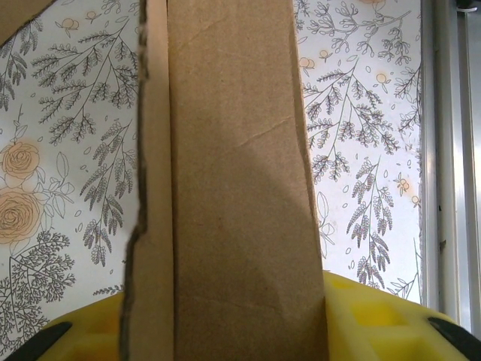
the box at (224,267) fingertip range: 0.029 meters.
